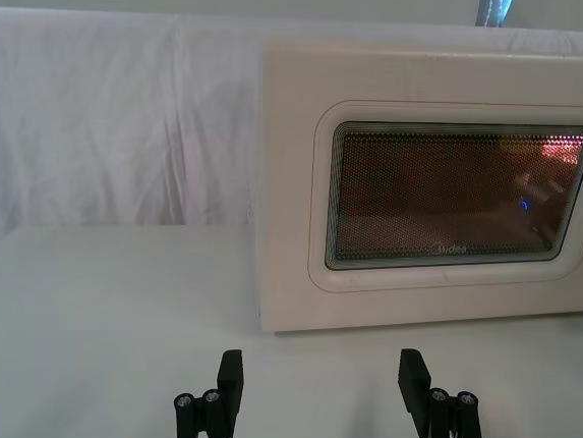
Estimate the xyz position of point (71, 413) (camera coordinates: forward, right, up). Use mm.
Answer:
(288, -158, -140)

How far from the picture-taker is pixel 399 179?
0.321m

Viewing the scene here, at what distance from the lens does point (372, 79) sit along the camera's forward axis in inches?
11.06

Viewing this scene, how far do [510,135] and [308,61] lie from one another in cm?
17.7

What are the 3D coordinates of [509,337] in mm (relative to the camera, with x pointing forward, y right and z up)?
(374, 206, -112)

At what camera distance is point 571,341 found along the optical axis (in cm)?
37.0

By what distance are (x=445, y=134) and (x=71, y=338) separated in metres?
0.369

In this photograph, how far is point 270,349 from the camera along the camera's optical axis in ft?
1.167

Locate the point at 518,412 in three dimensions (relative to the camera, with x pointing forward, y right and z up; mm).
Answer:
(292, 169, -144)

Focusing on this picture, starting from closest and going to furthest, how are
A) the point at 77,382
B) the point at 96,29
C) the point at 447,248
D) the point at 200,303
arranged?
the point at 77,382
the point at 447,248
the point at 200,303
the point at 96,29

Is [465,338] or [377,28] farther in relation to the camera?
[377,28]

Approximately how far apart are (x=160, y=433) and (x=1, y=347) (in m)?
0.186

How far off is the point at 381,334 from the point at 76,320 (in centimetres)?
29.4

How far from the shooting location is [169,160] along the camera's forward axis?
654 millimetres

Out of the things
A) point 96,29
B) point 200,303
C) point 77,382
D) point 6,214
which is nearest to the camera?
point 77,382

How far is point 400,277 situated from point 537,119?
0.553ft

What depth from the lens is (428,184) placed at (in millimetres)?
328

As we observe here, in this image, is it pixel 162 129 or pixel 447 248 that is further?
pixel 162 129

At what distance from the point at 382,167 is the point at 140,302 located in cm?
28.4

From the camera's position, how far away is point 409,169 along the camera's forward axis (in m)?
0.319

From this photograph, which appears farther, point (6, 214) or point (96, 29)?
point (6, 214)

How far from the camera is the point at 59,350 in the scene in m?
0.350

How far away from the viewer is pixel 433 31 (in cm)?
63.5
